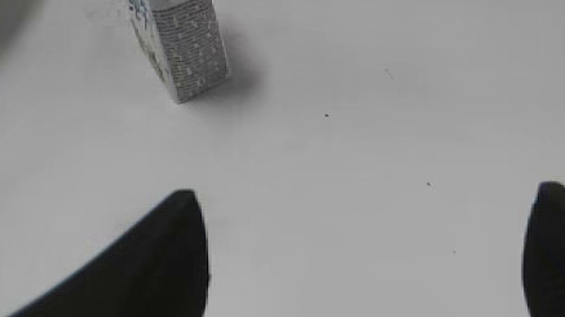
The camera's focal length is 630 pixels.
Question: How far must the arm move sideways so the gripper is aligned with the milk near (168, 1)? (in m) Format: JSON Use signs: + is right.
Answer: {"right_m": -0.104}

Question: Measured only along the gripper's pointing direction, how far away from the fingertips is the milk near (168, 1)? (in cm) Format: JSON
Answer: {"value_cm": 23.8}

